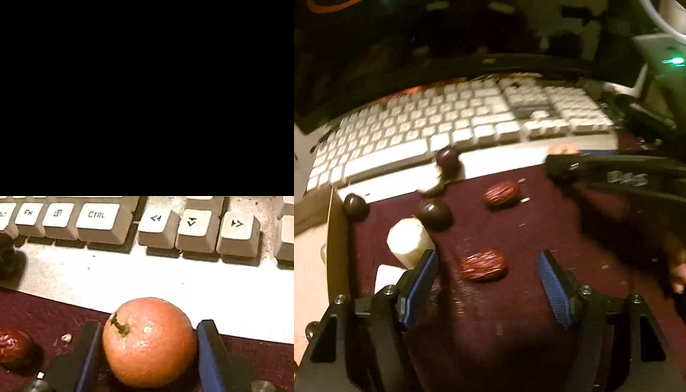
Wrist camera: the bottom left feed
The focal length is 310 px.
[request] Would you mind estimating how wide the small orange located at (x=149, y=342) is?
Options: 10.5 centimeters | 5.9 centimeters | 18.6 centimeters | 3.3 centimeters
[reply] 3.3 centimeters
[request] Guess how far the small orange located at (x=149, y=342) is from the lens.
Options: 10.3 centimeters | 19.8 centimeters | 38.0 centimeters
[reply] 10.3 centimeters
